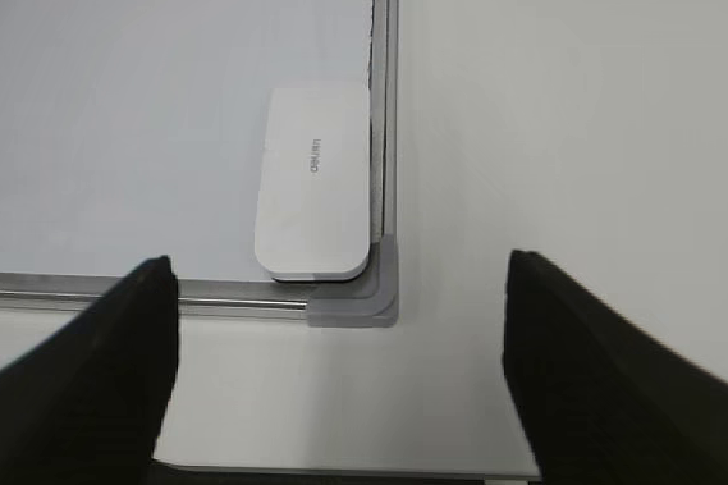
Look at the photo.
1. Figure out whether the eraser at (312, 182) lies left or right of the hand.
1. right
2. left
2
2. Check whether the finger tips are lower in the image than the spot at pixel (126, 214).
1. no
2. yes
2
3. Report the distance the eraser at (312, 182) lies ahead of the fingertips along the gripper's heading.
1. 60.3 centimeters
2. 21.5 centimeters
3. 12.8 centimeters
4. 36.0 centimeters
2
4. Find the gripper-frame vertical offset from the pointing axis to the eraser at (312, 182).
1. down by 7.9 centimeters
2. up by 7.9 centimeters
1
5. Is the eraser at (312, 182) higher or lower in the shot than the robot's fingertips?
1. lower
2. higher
2
